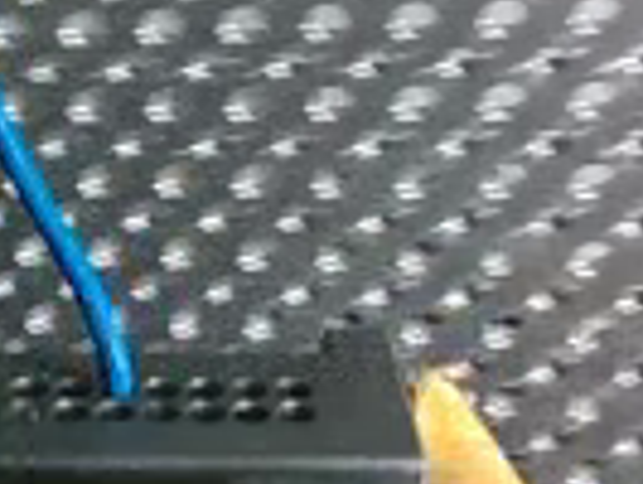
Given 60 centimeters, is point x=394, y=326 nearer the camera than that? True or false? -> True
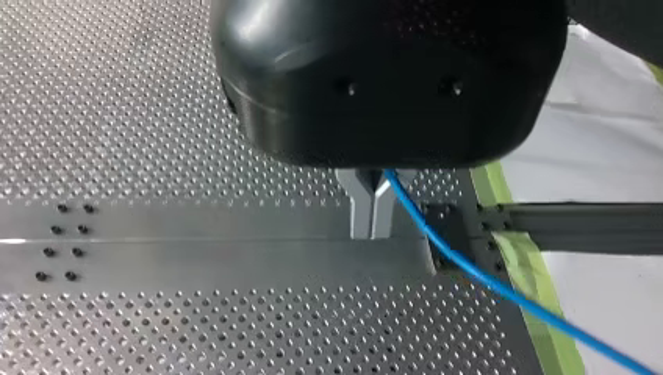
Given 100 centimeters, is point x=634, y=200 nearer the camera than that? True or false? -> True
